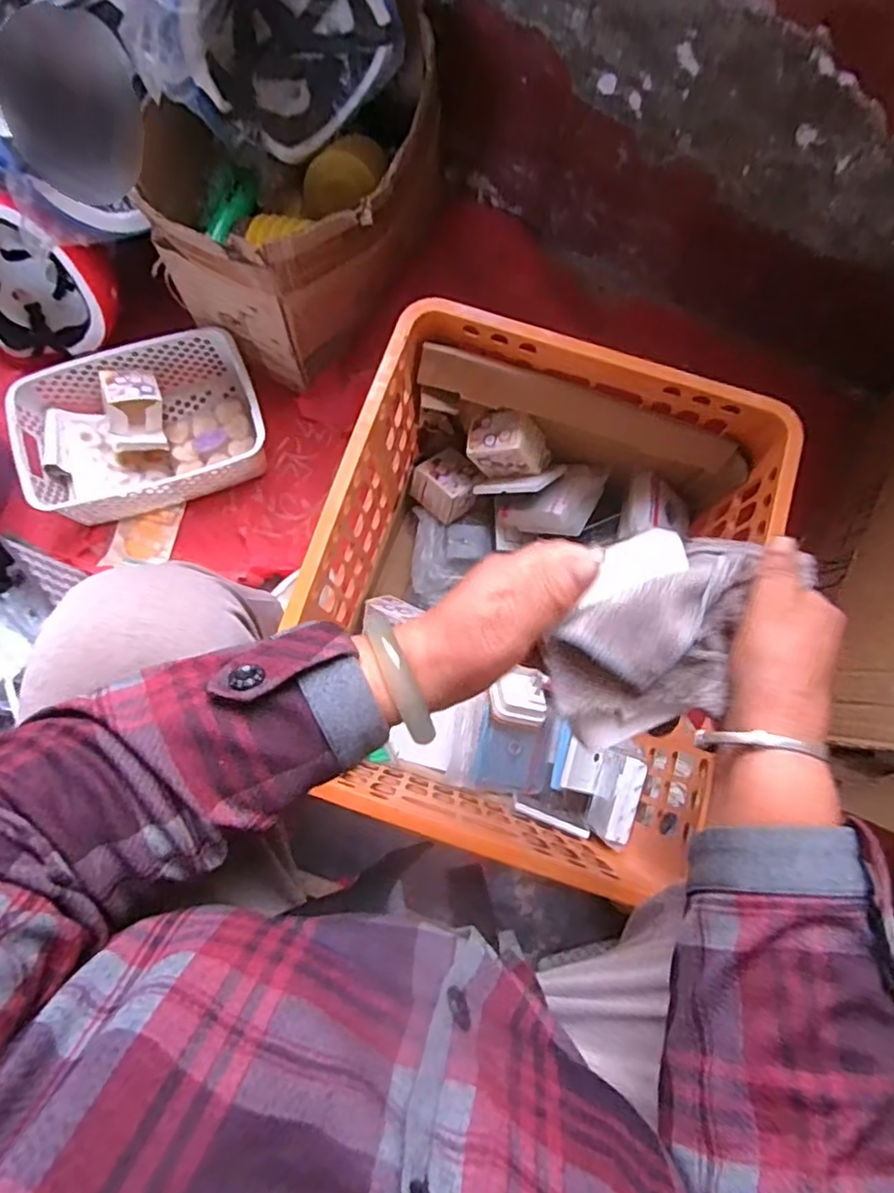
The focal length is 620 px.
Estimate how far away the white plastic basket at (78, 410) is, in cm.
82.7
